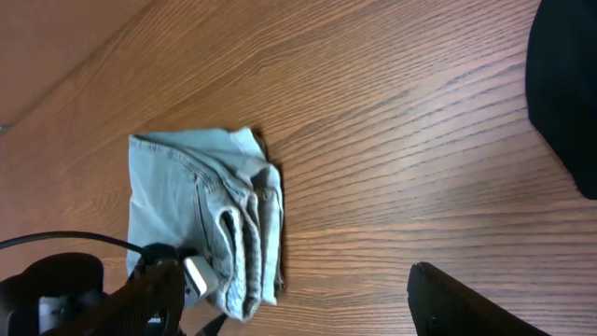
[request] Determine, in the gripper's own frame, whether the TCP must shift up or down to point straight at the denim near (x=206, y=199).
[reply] down
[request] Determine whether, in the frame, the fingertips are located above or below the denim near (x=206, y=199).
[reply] below
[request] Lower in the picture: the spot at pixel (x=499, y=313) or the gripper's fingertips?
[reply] the spot at pixel (x=499, y=313)
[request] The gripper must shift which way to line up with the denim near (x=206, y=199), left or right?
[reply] left
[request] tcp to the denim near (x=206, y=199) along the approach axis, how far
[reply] 0.255 m
